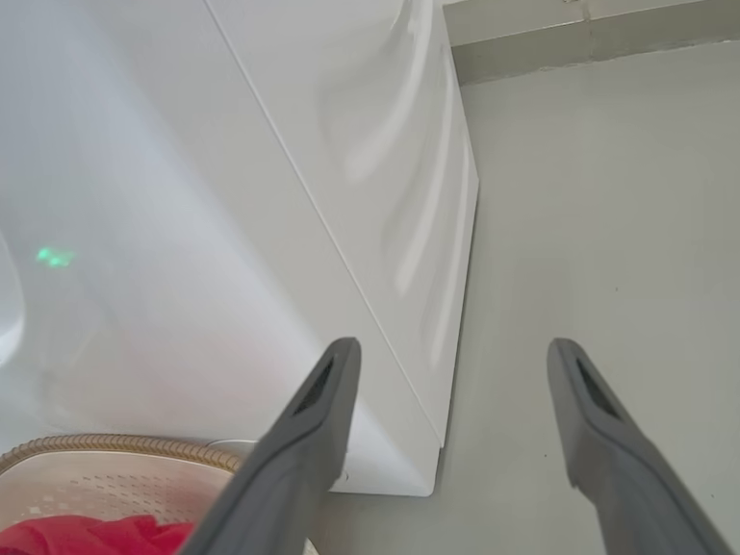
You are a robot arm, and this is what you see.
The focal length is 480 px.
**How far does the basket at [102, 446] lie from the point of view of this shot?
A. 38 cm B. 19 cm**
A.

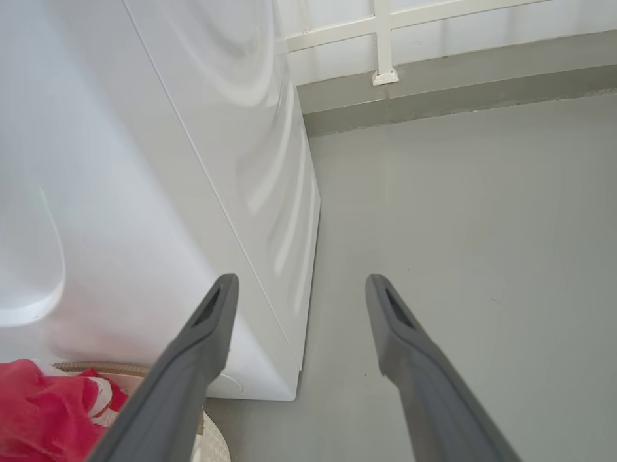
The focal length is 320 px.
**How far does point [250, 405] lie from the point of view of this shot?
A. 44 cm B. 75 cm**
A.

